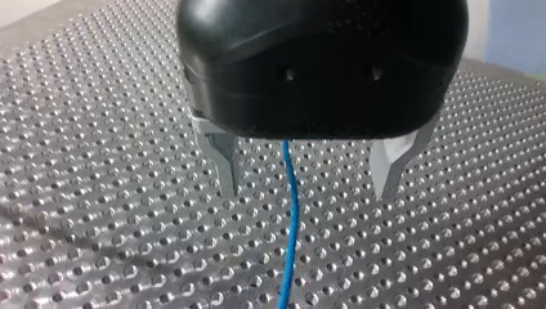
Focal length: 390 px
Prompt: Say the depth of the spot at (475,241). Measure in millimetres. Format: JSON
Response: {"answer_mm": 333}

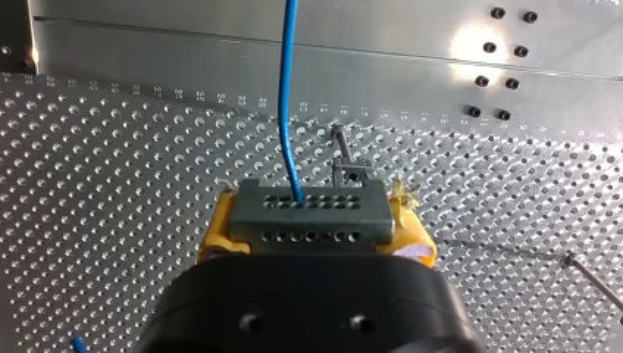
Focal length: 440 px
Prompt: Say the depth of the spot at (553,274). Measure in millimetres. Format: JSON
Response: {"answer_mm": 508}

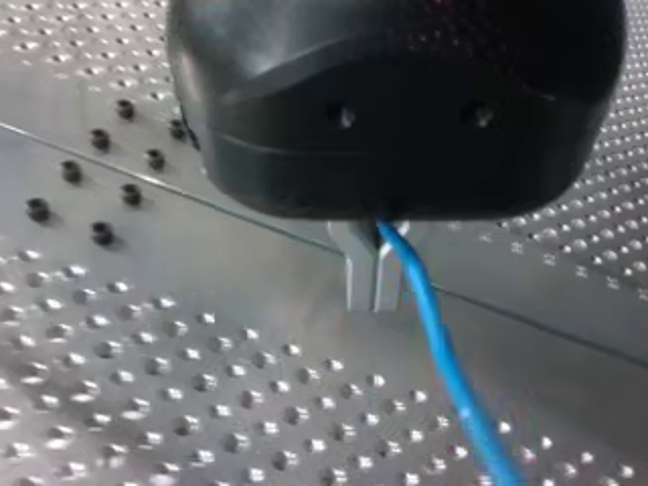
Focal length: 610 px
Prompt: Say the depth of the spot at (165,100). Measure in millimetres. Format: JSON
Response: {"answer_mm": 368}

